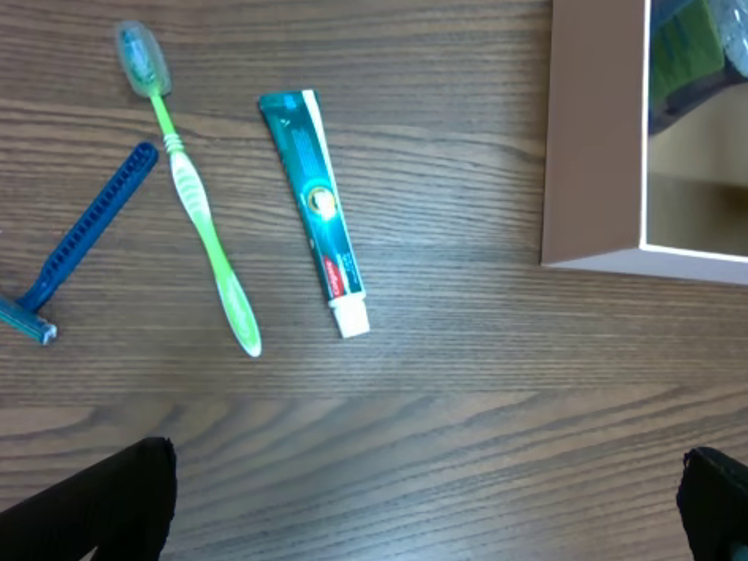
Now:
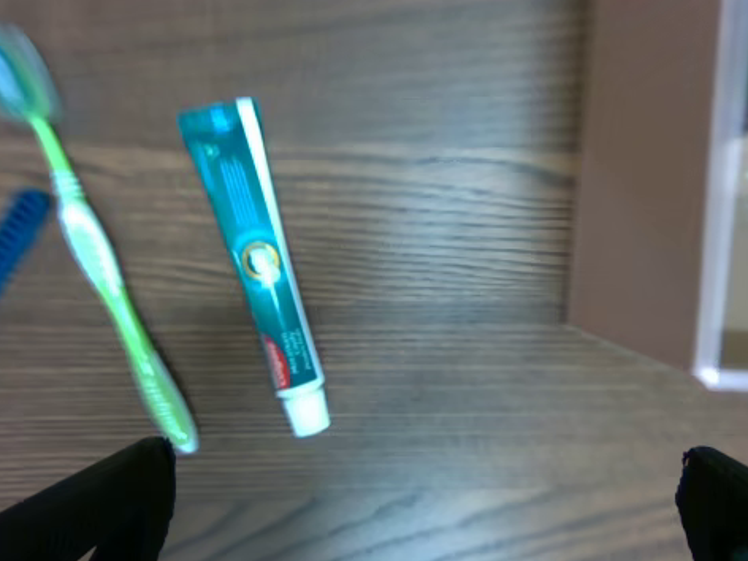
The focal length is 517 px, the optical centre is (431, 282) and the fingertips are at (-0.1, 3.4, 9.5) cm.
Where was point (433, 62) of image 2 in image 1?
[442, 72]
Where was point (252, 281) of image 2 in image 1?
[315, 215]
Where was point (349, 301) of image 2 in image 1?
[382, 241]
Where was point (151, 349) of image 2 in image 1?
[230, 269]
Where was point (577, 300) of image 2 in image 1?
[548, 243]
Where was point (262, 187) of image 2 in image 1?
[321, 149]
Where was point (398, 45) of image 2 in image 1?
[418, 58]
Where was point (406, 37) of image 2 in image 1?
[424, 52]
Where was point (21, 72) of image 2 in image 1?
[151, 56]
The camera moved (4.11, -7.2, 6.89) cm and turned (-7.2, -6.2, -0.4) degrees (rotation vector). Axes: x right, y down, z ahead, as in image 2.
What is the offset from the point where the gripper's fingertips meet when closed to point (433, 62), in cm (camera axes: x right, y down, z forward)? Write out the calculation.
Same point in image 1: (442, 72)
Lens distortion: small
Without the rotation = (442, 72) rotated by (7.2, 6.2, 0.4) degrees = (503, -10)
Shift in y = -10 - 62 = -72 px
Pixels from centre = -10 - 282 = -292 px
Depth = (focal length · move down - pixels from centre · move ahead) / shift = (517 · (-7.2) - (-292) · 6.89) / (-72) = (-3722.4 - (-2011.88)) / (-72) = -1710.52 / (-72) = 23.8 cm
Right of the camera = (x - centre x) · depth / focal length = (433 - 431) · 23.8 / 517 = 0.1 cm
Down from the camera = (y - centre y) · depth / focal length = (62 - 282) · 23.8 / 517 = -10.1 cm
From the fingertips = (right, down, depth) - fingertips = (0.1, -10.1, 23.8) - (-0.1, 3.4, 9.5) = (0.2, -13.5, 14.3) cm
Between the fingers? no
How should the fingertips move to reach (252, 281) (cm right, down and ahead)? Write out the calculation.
Same point in image 1: (315, 215)
Lens distortion: small
Without the rotation = (315, 215) rotated by (7.2, 6.2, 0.4) degrees = (371, 149)
Shift in y = 149 - 281 = -132 px
Pixels from centre = 149 - 282 = -133 px
Depth = (focal length · move down - pixels from centre · move ahead) / shift = (517 · (-7.2) - (-133) · 6.89) / (-132) = (-3722.4 - (-916.37)) / (-132) = -2806.03 / (-132) = 21.3 cm
Right of the camera = (x - centre x) · depth / focal length = (252 - 431) · 21.3 / 517 = -7.4 cm
Down from the camera = (y - centre y) · depth / focal length = (281 - 282) · 21.3 / 517 = 0.0 cm
From the fingertips = (right, down, depth) - fingertips = (-7.4, 0.0, 21.3) - (-0.1, 3.4, 9.5) = (-7.3, -3.4, 11.8) cm
Between the fingers? no
